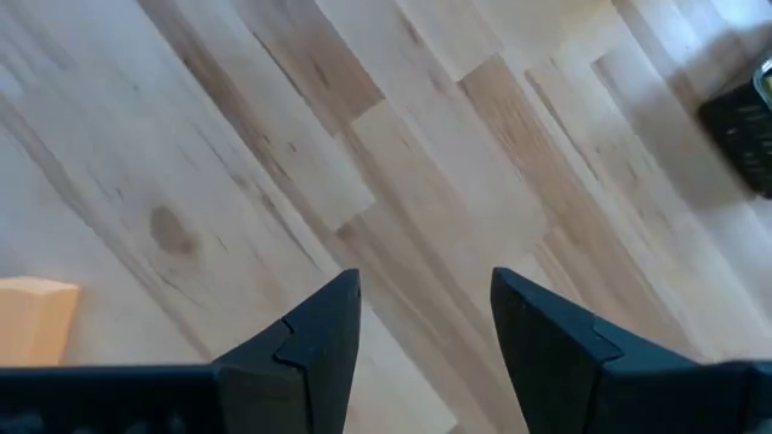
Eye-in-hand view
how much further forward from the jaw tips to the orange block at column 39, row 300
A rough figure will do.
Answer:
About 0.07 meters.
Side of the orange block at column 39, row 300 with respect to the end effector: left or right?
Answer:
Left.
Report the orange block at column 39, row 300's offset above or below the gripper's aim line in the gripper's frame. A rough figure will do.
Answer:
Down by 0.05 meters.
